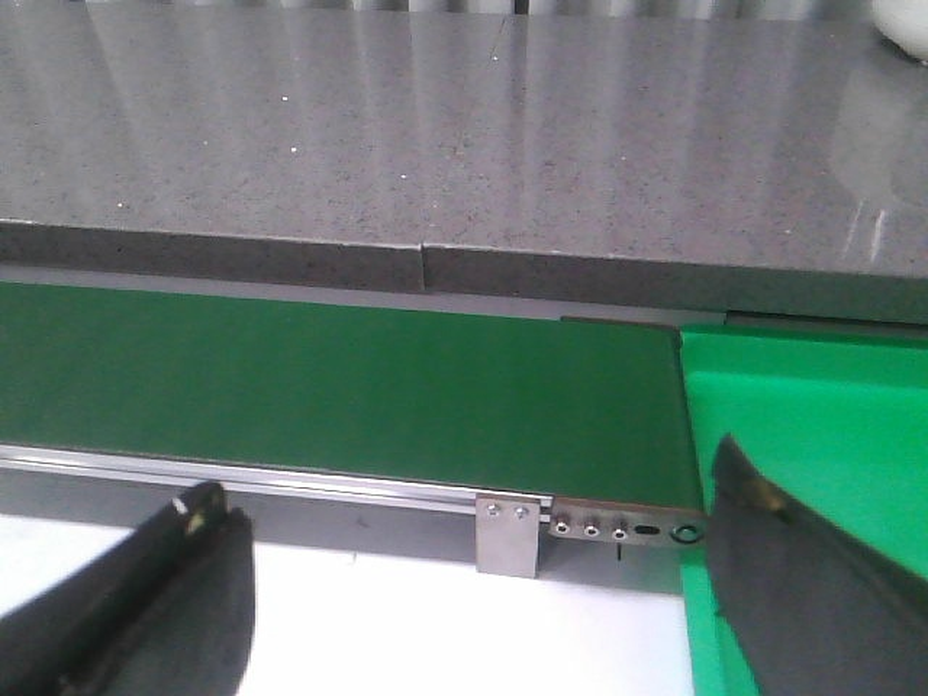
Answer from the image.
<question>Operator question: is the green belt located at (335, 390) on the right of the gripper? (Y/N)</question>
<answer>N.</answer>
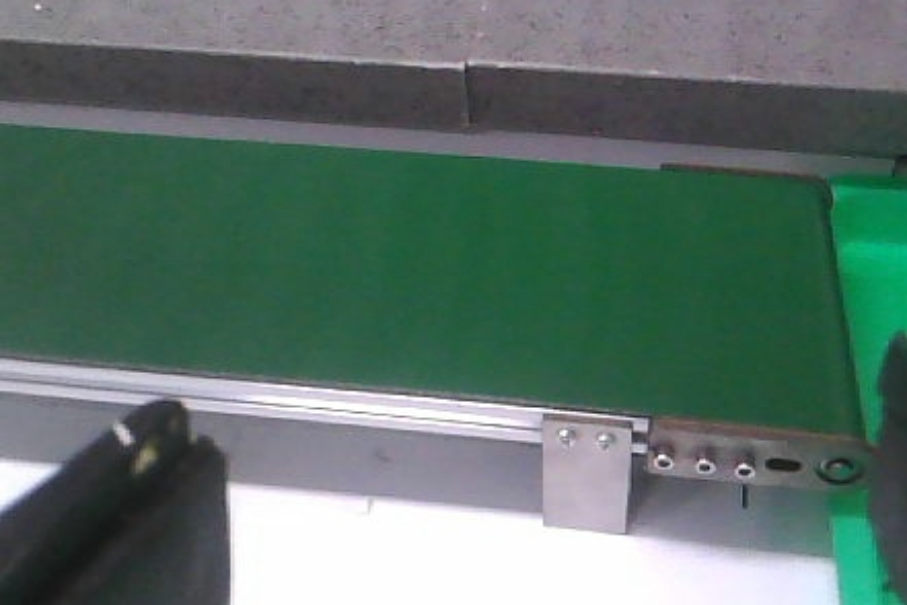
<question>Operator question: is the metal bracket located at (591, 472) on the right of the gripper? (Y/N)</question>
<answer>Y.</answer>
